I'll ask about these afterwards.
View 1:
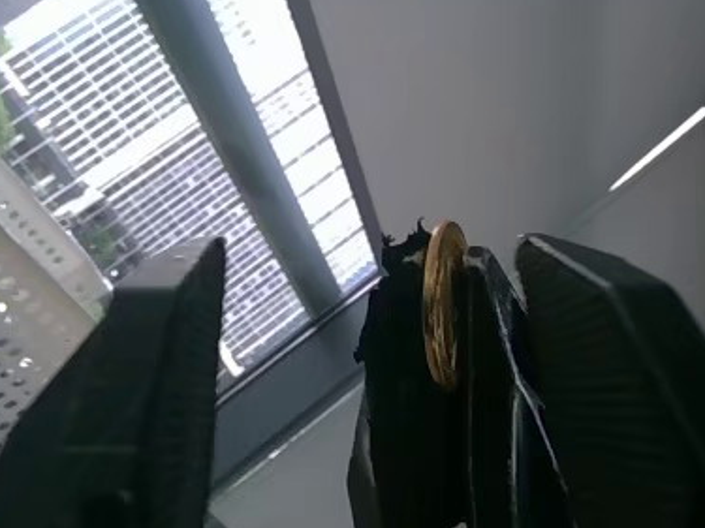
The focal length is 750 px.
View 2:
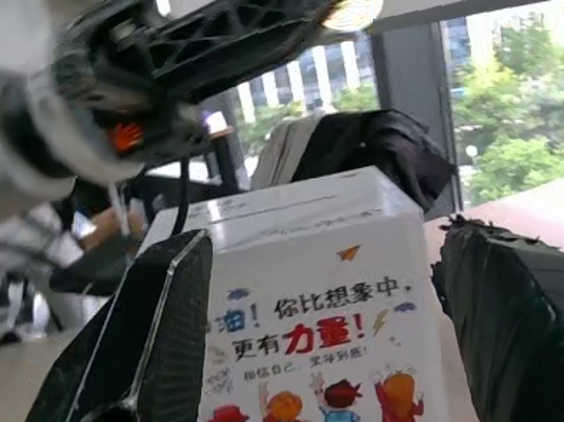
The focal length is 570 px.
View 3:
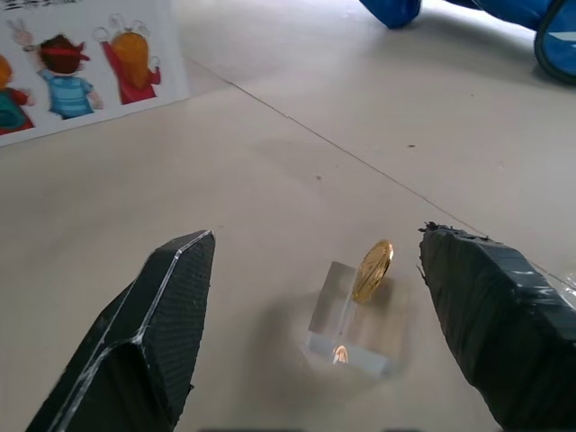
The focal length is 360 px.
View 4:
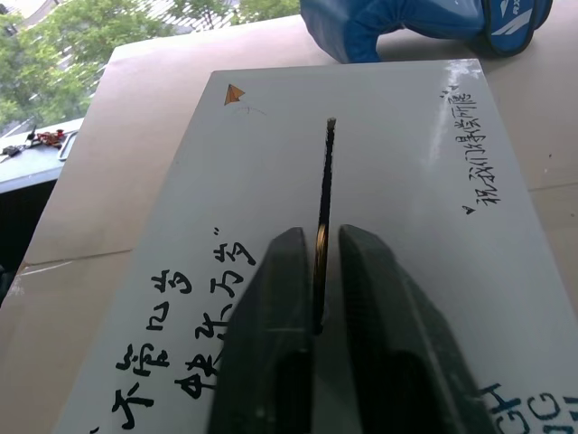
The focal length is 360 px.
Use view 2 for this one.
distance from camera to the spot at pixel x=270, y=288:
31 centimeters
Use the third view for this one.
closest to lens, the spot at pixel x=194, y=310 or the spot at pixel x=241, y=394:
the spot at pixel x=194, y=310
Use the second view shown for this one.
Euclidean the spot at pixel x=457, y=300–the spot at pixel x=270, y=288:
22 centimeters
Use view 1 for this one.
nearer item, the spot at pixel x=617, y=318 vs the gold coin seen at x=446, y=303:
the spot at pixel x=617, y=318
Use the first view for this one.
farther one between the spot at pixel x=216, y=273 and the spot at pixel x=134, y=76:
the spot at pixel x=134, y=76
